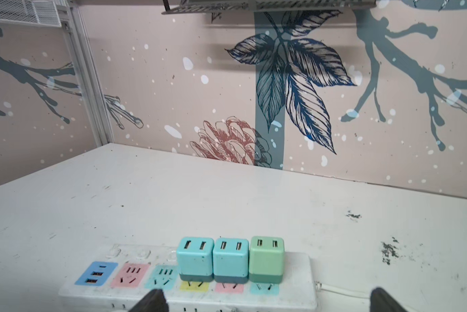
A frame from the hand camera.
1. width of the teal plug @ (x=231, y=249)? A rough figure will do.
About 40 millimeters
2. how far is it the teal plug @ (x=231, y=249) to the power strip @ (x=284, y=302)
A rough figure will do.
About 82 millimeters
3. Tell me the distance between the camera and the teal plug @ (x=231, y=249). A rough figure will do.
About 263 millimeters
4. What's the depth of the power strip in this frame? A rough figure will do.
About 257 millimeters
